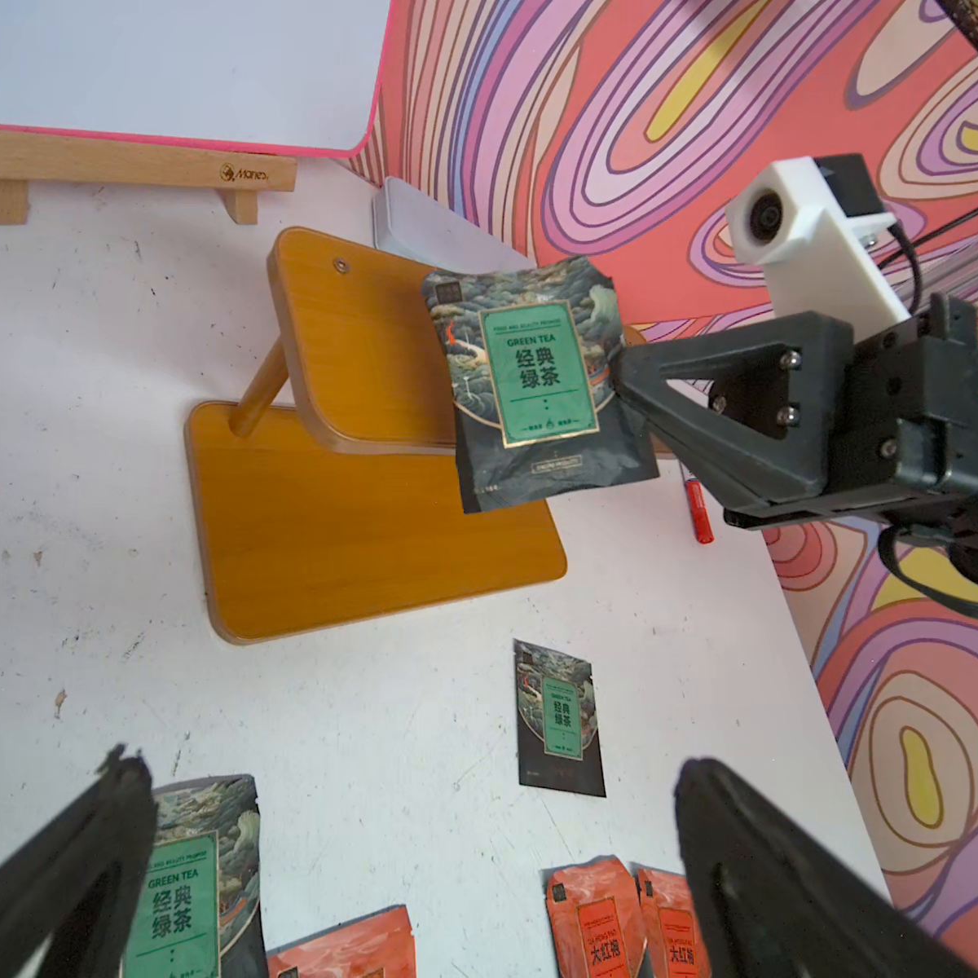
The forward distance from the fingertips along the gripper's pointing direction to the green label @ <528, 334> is 15 centimeters.
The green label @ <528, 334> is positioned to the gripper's right.
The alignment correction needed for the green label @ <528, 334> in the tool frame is 4 centimeters to the right and 4 centimeters up.
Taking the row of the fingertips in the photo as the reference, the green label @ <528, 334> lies above it.
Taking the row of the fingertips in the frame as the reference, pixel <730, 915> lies below it.
